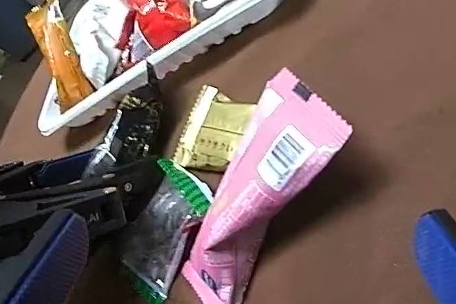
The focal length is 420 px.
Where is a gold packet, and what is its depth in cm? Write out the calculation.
Position in the image: (211, 135)
Edges: (197, 168), (227, 97)
Size in the image = √((227 − 197)² + (168 − 97)²) = 77 px
Physical size ≈ 4.2 cm
Distance = focal length × physical size ÷ size in the image = 420 × 4.2 ÷ 77 = 22.9 cm
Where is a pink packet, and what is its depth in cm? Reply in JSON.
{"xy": [294, 133], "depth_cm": 15.0}
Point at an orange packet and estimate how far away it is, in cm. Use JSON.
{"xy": [48, 25], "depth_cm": 34.8}
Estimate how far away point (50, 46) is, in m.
0.35
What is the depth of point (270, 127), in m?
0.16
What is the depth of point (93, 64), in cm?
34.6
